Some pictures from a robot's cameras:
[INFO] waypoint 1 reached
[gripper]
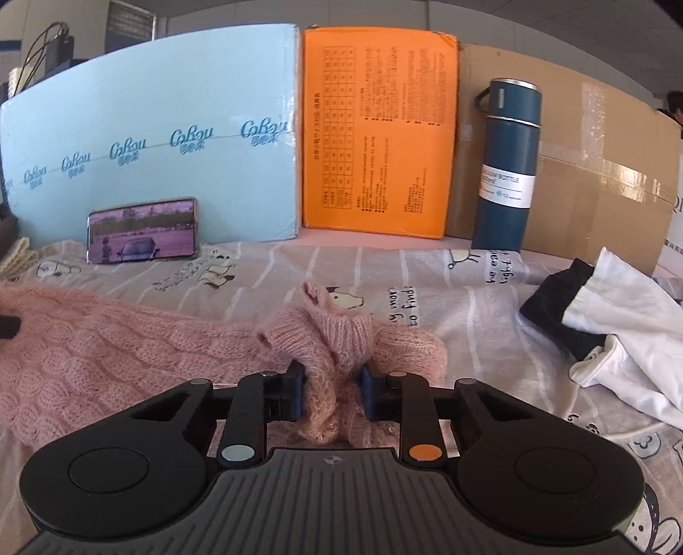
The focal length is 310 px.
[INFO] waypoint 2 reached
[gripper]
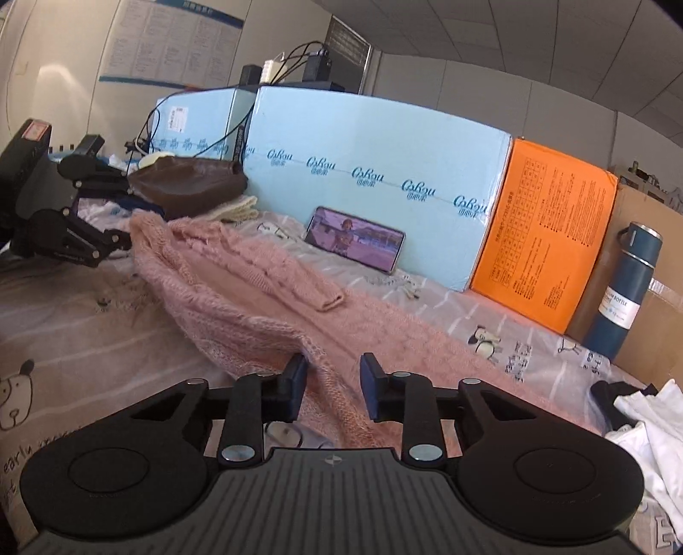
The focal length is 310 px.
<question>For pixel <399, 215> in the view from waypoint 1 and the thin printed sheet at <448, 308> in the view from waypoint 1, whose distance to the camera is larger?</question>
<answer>It would be pixel <399, 215> in the view from waypoint 1.</answer>
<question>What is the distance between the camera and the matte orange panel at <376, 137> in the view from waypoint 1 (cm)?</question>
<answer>Close to 38.3 centimetres.</answer>
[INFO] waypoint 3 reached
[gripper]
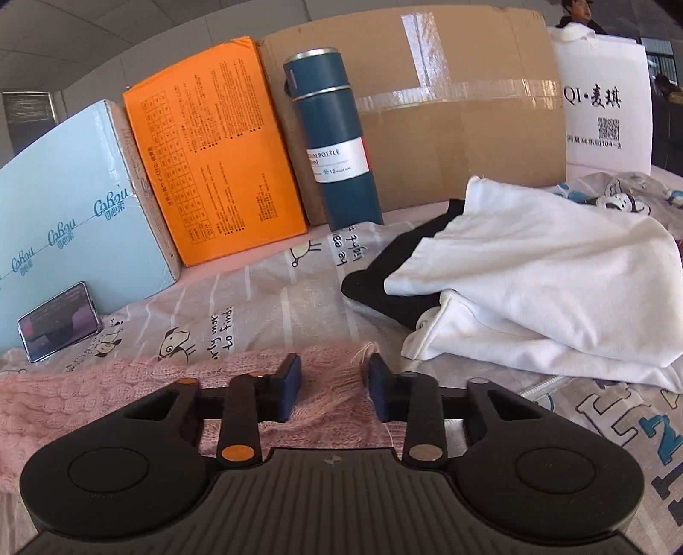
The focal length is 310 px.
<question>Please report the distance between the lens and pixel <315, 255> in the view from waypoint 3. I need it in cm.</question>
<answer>Depth: 32.7 centimetres.</answer>
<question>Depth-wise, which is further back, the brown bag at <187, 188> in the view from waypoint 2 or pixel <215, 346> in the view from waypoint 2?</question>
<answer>That's the brown bag at <187, 188> in the view from waypoint 2.</answer>
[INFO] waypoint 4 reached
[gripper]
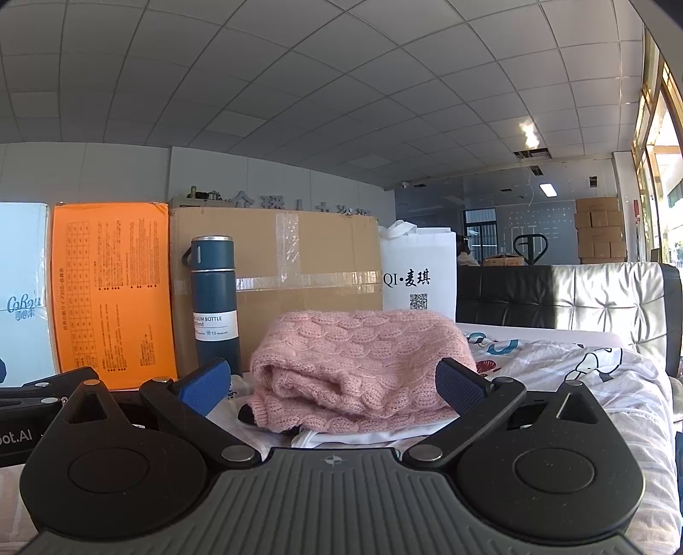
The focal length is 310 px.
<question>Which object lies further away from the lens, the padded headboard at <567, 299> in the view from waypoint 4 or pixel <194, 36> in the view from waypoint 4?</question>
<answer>My answer is pixel <194, 36> in the view from waypoint 4.</answer>
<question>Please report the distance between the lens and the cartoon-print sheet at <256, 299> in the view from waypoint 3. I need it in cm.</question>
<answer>The depth is 25.5 centimetres.</answer>
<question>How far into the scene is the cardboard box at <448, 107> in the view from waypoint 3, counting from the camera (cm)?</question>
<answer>Around 35.4 centimetres.</answer>
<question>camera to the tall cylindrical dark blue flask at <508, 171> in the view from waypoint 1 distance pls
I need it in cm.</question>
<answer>30.0 centimetres.</answer>
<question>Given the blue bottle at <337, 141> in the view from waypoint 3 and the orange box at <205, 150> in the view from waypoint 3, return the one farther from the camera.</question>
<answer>The farther one is the orange box.</answer>
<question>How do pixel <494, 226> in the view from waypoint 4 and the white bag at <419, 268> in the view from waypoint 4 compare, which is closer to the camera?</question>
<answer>the white bag at <419, 268> in the view from waypoint 4</answer>
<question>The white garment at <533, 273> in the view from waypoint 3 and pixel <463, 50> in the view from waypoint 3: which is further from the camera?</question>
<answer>Pixel <463, 50> in the view from waypoint 3 is the more distant one.</answer>
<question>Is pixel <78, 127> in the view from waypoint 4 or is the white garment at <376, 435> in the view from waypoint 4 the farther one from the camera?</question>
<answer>Farther: pixel <78, 127> in the view from waypoint 4</answer>
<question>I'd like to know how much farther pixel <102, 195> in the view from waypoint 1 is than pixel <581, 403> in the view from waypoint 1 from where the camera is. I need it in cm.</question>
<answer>By about 17.8 centimetres.</answer>
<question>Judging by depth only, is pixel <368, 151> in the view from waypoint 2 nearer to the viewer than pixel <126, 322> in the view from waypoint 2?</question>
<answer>Nope</answer>
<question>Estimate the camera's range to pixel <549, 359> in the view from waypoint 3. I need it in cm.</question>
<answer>The camera is 14.4 centimetres from pixel <549, 359> in the view from waypoint 3.</answer>
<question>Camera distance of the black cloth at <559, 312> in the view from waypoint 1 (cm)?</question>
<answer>About 20.5 centimetres.</answer>
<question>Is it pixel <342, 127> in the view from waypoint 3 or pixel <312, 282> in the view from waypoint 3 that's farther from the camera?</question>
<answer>It would be pixel <342, 127> in the view from waypoint 3.</answer>
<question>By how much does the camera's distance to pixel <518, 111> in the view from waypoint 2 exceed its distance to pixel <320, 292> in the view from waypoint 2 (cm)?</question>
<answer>I'd say 274.4 centimetres.</answer>
